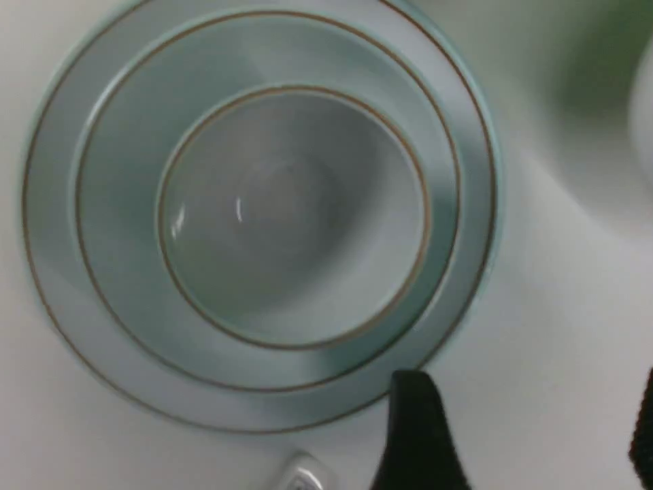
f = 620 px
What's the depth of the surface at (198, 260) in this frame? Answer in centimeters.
Approx. 24.6 cm.
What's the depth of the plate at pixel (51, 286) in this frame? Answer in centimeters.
Approx. 24.6 cm.
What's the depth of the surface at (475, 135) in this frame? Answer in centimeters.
Approx. 25.3 cm.
